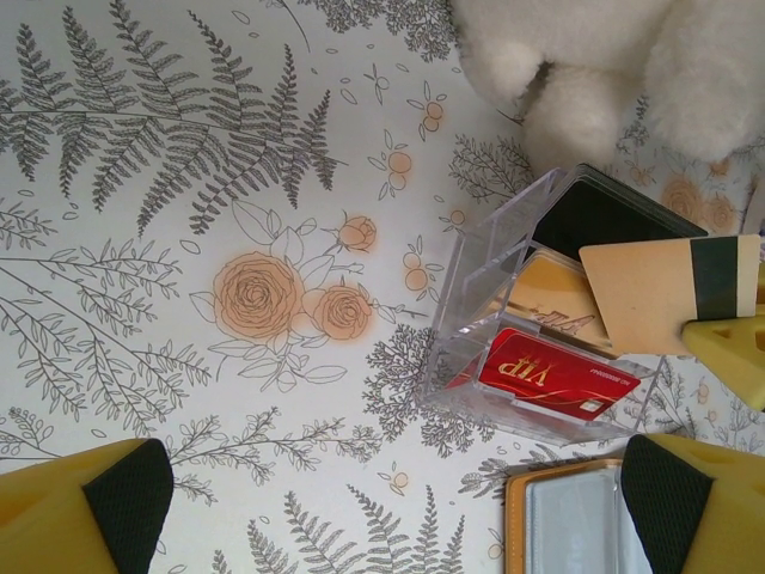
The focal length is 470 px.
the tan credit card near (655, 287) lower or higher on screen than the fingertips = higher
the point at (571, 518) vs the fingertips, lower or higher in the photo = lower
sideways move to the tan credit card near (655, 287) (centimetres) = right by 10.6
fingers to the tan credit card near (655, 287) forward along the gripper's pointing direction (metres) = 0.099
